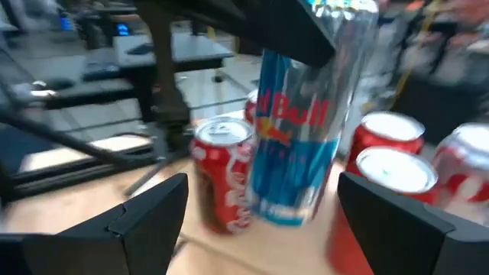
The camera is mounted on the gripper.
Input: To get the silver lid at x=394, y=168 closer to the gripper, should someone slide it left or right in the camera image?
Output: left
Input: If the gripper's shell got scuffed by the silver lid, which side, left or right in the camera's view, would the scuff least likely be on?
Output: left
